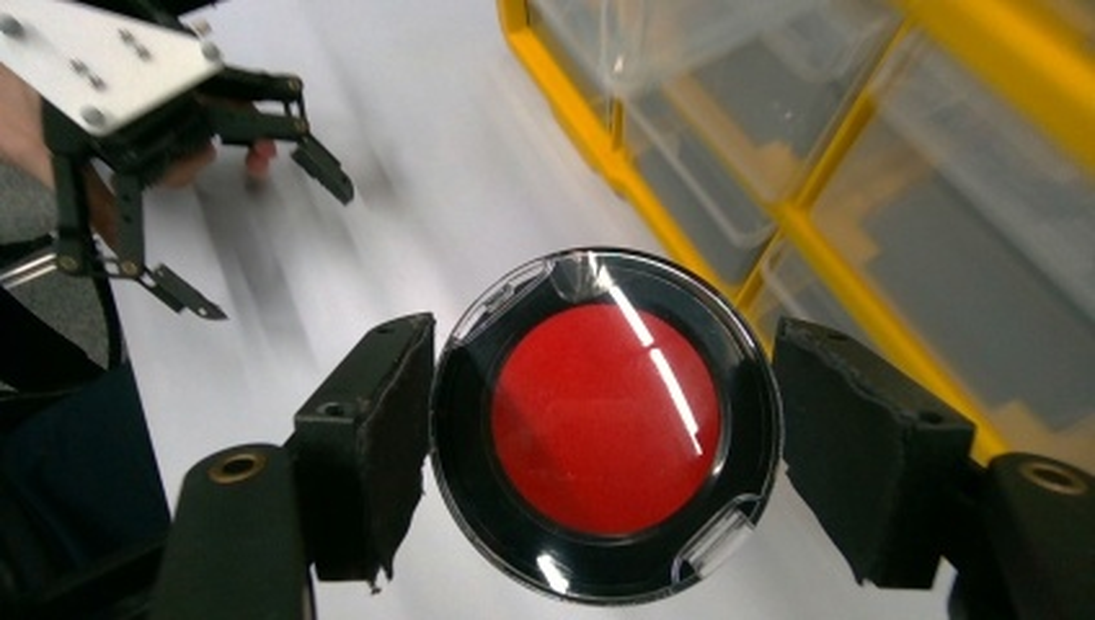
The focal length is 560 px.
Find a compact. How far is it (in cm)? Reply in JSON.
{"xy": [605, 430], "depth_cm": 8.3}
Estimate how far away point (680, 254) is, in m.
0.32
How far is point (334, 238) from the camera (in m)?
0.36
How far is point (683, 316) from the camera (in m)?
0.09
